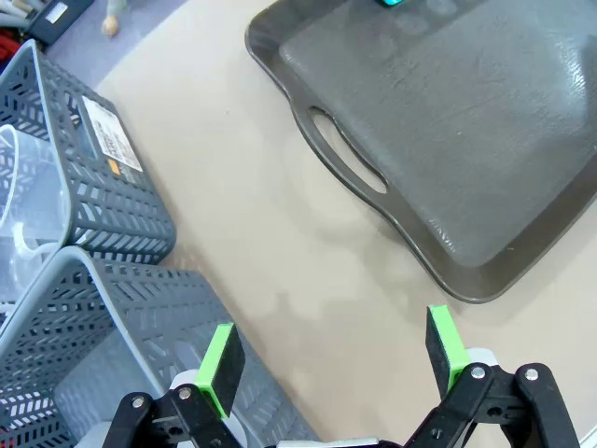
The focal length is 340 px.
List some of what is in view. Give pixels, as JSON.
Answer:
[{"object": "clear plastic measuring cup", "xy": [20, 219]}, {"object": "grey mesh basket", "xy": [117, 201]}]

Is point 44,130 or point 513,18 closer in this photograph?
point 513,18

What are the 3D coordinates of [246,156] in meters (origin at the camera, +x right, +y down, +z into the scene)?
(-0.044, -0.060, 0.270)

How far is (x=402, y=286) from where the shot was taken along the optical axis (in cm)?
23.3

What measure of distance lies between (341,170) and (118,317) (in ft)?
0.511

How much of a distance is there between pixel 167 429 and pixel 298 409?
17.8 cm

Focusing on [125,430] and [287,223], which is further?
[287,223]

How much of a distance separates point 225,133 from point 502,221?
23.2 cm

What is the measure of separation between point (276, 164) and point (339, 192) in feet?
0.180

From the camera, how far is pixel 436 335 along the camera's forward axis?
4.66 inches

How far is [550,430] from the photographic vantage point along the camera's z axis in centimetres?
5.9

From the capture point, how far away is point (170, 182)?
28.5cm

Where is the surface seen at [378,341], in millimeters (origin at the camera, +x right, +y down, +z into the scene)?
(57, 81, 234)

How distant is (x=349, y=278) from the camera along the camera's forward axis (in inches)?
9.56

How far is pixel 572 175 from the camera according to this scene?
0.202 m

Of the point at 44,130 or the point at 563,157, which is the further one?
the point at 44,130

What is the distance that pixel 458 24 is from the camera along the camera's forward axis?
23.3 cm

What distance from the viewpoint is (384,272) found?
0.778ft
